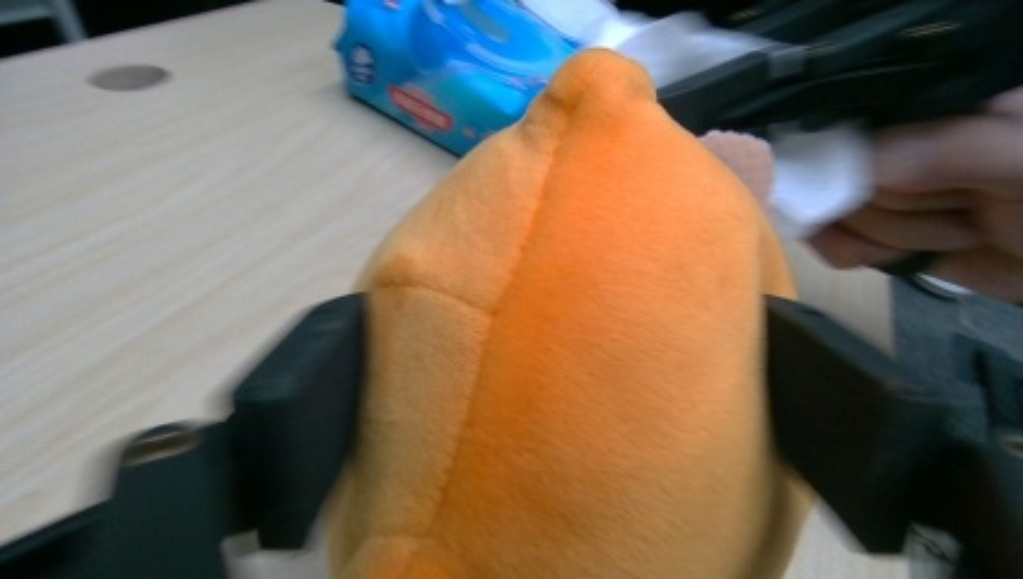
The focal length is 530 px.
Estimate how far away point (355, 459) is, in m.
0.081
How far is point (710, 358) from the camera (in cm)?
7.7
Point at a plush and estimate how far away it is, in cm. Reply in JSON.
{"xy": [565, 457], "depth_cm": 7.0}
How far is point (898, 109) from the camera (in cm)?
13.4
